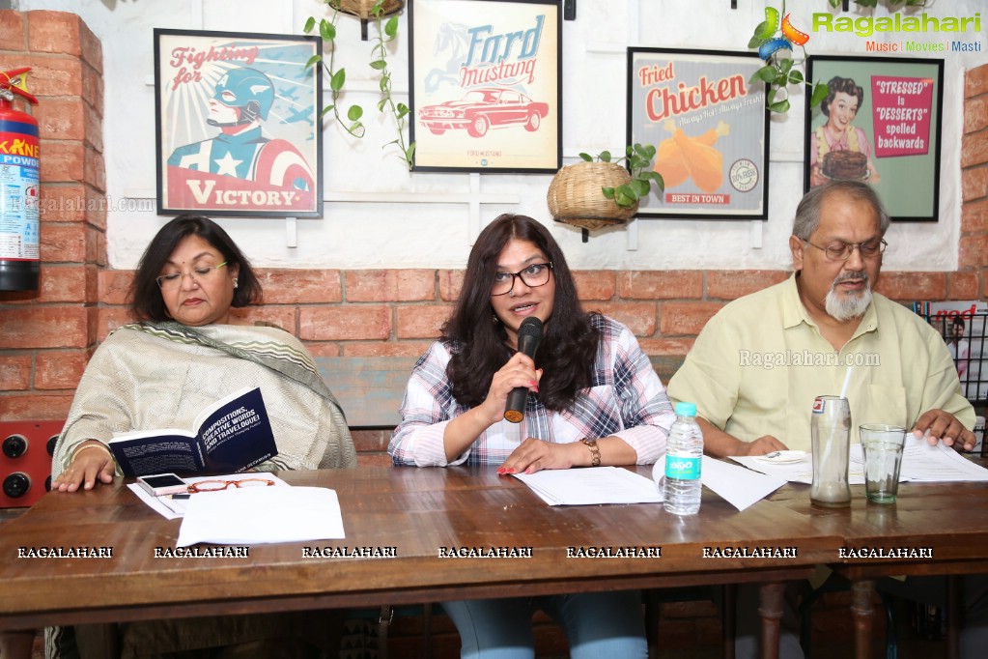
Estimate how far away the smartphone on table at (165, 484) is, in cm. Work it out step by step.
Opposite edges: (140, 487), (185, 482)
True size ≈ 8.0 cm
Apparent size = √((185 − 140)² + (487 − 482)²) = 45 px
Focal length ≈ 770 px
Depth = focal length × true size / apparent size = 770 × 8.0 / 45 = 136.9 cm
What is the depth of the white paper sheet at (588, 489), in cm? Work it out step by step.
Opposite edges: (529, 488), (656, 484)
True size ≈ 22.9 cm
Apparent size = √((656 − 529)² + (488 − 484)²) = 127 px
Depth = focal length × true size / apparent size = 770 × 22.9 / 127 = 138.8 cm
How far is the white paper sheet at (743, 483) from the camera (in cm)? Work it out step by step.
Opposite edges: (702, 457), (784, 484)
True size ≈ 15.9 cm
Apparent size = √((784 − 702)² + (484 − 457)²) = 86 px
Depth = focal length × true size / apparent size = 770 × 15.9 / 86 = 142.4 cm
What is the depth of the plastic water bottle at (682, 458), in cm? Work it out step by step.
Opposite edges: (685, 402), (680, 516)
True size ≈ 18.4 cm
Apparent size = √((685 − 680)² + (516 − 402)²) = 114 px
Depth = focal length × true size / apparent size = 770 × 18.4 / 114 = 124.3 cm
